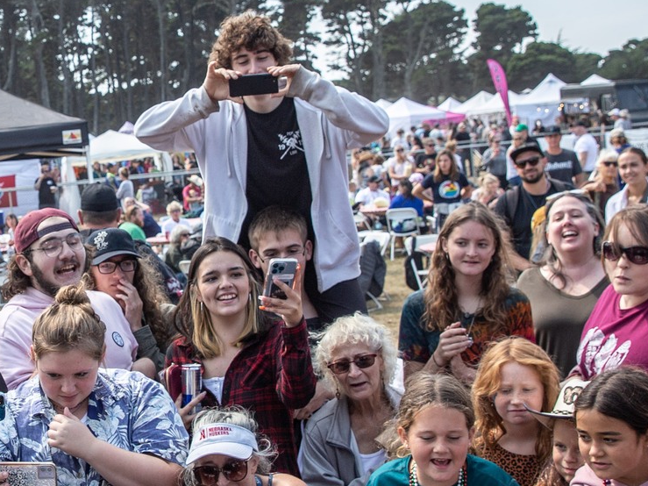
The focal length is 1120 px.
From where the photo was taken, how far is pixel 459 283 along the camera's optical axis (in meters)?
5.00

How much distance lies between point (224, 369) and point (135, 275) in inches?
48.0

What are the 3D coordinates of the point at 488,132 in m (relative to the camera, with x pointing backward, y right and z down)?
(-31.93, 4.41, -2.99)

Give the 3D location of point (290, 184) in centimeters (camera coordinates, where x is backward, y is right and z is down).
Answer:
(-492, -15, -25)

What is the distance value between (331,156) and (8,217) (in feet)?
54.3

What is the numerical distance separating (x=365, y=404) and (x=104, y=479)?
1217 mm

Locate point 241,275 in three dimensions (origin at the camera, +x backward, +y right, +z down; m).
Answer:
(-4.36, -0.32, 0.13)

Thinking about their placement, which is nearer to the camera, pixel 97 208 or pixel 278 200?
pixel 278 200

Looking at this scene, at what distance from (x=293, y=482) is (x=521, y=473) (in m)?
0.85

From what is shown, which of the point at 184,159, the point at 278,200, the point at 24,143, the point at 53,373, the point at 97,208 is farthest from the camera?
the point at 184,159

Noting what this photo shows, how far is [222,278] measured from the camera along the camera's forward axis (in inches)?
170

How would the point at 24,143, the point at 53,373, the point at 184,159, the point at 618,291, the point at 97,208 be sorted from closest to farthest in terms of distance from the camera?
the point at 53,373, the point at 618,291, the point at 97,208, the point at 24,143, the point at 184,159

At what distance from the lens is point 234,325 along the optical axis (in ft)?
14.5

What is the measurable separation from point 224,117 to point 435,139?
99.5 feet

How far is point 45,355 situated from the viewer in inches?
134

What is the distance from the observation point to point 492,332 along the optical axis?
4863 millimetres

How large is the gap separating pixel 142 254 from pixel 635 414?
3131 millimetres

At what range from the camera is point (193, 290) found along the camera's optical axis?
14.8ft

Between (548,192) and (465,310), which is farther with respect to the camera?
(548,192)

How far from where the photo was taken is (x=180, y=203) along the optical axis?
19085 mm

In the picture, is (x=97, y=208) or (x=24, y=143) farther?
(x=24, y=143)

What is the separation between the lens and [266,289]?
14.5ft

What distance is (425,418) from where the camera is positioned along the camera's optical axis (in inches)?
139
